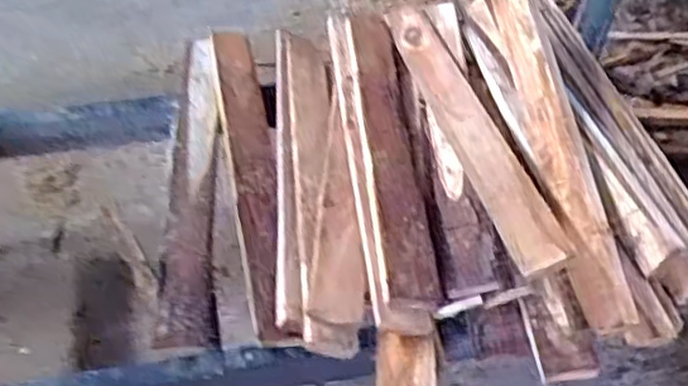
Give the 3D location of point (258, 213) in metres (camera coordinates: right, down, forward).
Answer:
(-0.099, 0.024, 0.863)

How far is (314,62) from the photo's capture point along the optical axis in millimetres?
1022

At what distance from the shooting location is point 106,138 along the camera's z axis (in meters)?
1.106

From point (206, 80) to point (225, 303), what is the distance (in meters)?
0.310

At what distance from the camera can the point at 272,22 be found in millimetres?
1535

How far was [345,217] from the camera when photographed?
0.803 meters

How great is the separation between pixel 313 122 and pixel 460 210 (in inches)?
9.05

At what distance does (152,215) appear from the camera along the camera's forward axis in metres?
1.152

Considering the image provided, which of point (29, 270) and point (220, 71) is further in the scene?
point (29, 270)

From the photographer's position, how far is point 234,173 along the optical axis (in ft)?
2.932

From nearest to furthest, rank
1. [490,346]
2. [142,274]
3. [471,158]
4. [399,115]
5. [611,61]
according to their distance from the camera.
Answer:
[490,346] → [471,158] → [399,115] → [142,274] → [611,61]

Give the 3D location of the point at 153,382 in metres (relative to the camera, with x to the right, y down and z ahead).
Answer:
(-0.189, 0.189, 0.745)

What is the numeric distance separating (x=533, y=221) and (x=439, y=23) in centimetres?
45.1

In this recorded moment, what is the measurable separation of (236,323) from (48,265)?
30.7cm

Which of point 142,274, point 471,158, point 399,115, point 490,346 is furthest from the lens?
point 142,274

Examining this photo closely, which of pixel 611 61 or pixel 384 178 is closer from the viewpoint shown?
pixel 384 178

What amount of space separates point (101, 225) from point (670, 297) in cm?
80.0

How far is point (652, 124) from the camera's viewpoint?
4.262ft

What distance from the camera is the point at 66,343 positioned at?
40.01 inches

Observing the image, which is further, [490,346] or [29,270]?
[29,270]

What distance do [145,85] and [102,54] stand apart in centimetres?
13.8

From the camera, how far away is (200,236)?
865 millimetres

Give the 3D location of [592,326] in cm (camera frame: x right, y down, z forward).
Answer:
(24.6, 13.2, 74.1)
